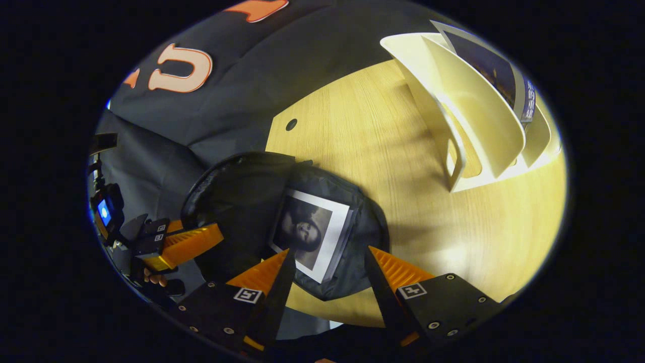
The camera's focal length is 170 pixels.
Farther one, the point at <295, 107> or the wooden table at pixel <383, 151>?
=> the point at <295, 107>
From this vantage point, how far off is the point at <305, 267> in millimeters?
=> 266 mm
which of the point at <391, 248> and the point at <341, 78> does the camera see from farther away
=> the point at <341, 78>
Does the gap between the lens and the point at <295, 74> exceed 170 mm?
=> yes
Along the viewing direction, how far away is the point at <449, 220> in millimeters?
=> 184 mm
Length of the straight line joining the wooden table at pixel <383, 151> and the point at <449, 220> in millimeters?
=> 186 mm
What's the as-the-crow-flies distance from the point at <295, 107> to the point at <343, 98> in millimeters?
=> 236 mm
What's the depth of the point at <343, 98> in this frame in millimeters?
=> 410 mm
